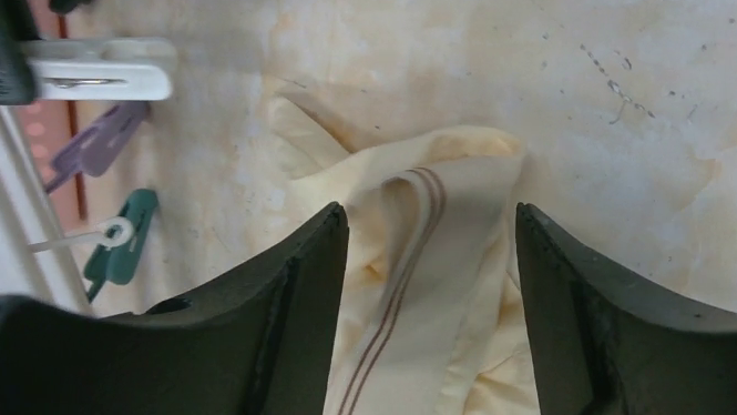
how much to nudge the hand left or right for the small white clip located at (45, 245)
Left 135 mm.
